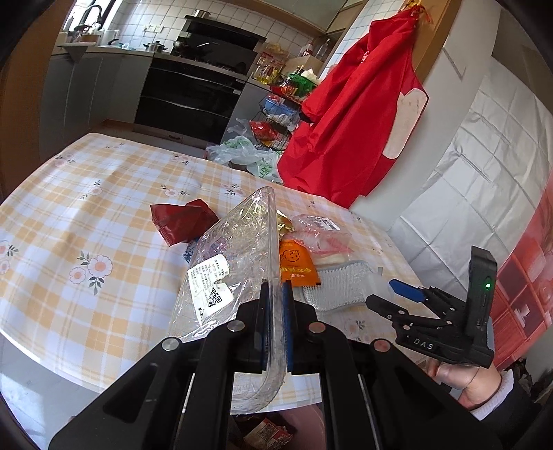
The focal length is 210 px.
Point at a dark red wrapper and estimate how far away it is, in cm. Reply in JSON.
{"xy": [177, 224], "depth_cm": 28.0}
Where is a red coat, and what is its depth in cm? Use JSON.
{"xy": [338, 156], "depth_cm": 62.8}
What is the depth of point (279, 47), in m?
1.638
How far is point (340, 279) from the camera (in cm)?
35.8
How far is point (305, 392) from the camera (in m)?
0.216
